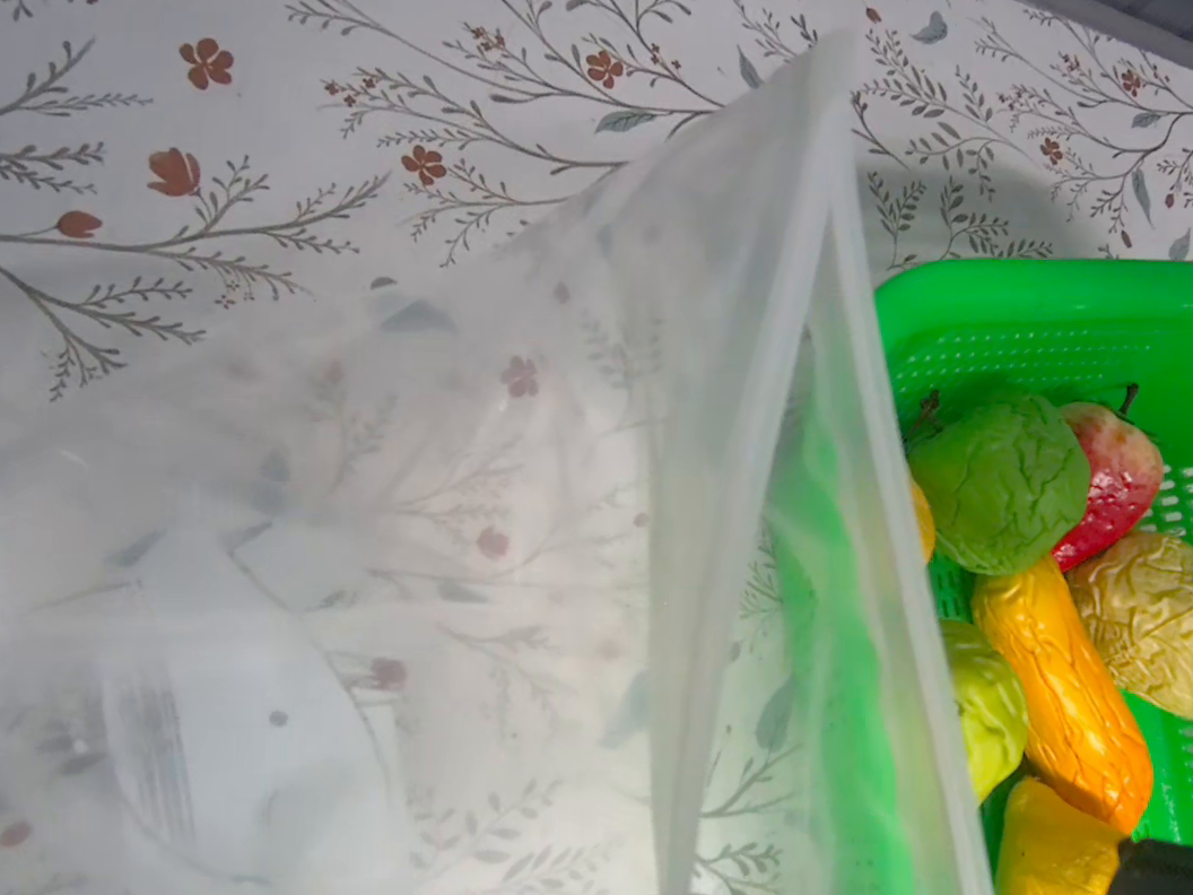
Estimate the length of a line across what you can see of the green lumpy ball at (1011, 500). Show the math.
Physical size ≈ 5.8 cm
Opposite edges: (961, 420), (1045, 553)
Size in pixels = sqrt((1045 - 961)^2 + (553 - 420)^2) = 157 px
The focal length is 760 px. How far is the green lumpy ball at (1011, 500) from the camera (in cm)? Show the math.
Depth = focal length * physical size / size in pixels = 760 * 5.8 / 157 = 28.1 cm
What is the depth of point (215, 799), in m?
0.23
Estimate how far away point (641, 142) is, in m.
0.32
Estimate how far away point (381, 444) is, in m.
0.26
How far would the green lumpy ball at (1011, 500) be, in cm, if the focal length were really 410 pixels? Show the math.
Depth = focal length * physical size / size in pixels = 410 * 5.8 / 157 = 15.1 cm
